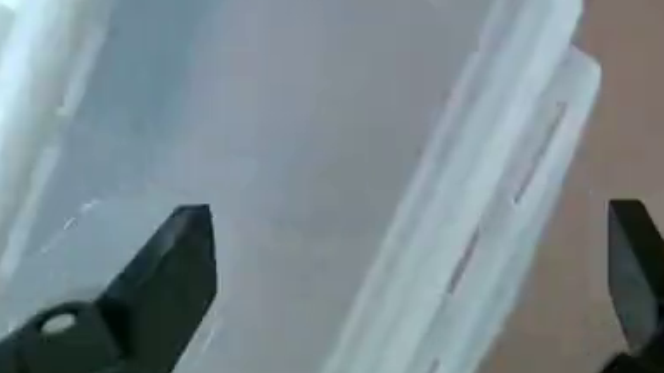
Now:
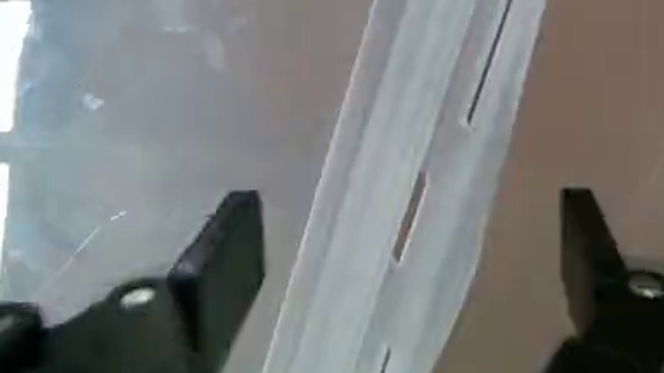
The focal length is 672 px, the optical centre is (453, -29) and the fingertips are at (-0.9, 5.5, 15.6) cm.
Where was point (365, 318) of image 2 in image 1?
[419, 335]
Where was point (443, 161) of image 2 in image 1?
[495, 222]
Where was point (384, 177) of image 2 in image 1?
[444, 232]
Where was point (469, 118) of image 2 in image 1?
[518, 198]
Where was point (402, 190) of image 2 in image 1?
[459, 242]
